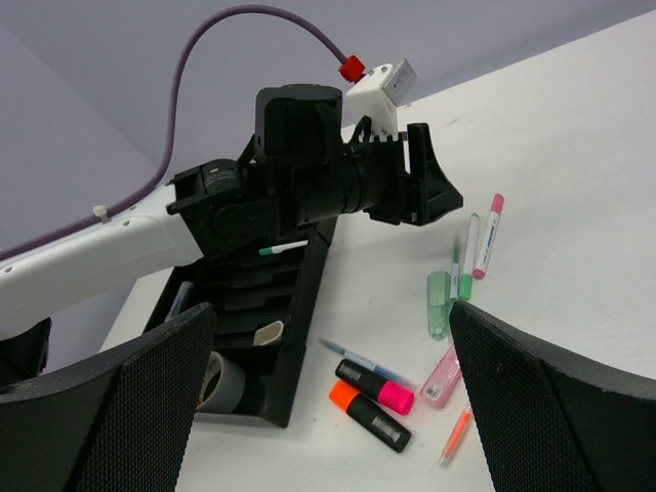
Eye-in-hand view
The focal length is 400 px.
<question>how far sideways is the thin orange pen from the tool tip
In inches, please.</question>
<answer>4.6 inches right</answer>
<question>gap between jaw tips and the grey tape roll in inches?</question>
<answer>17.1 inches</answer>
<question>What's the remaining forward stroke to the thin orange pen in inches?</question>
<answer>1.3 inches</answer>
